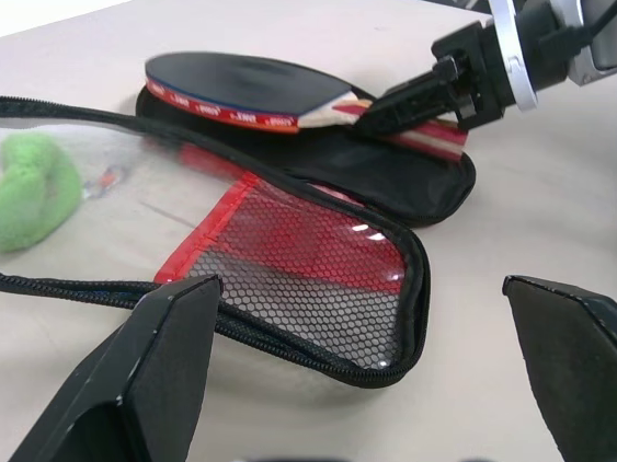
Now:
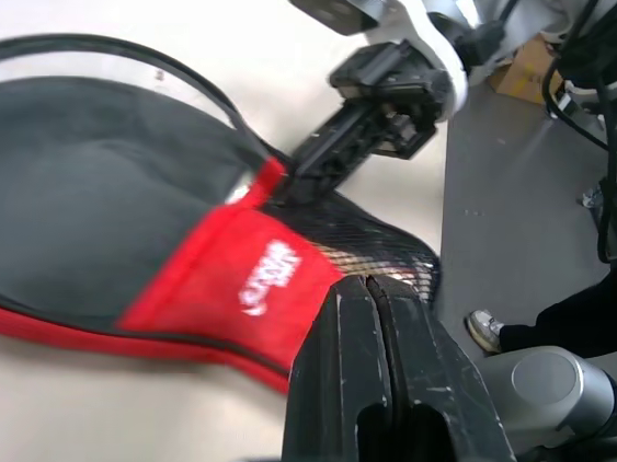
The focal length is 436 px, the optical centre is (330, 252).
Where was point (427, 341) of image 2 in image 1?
on the gripper
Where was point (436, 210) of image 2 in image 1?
out of view
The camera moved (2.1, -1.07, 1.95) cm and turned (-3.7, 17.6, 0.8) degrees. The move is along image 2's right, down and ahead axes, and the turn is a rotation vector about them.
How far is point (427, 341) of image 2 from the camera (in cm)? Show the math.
Same point in image 1: it moves with the camera, so can't triangulate
Depth ≈ 6.9 cm
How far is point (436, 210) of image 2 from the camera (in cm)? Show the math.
Same point in image 1: out of view, so can't triangulate
Depth ≈ 31.4 cm
